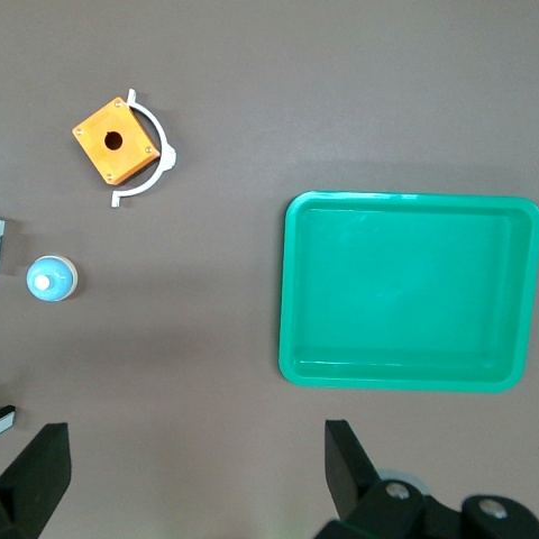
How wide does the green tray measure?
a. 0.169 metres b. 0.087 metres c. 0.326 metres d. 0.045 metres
c.
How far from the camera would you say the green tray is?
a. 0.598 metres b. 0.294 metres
a.
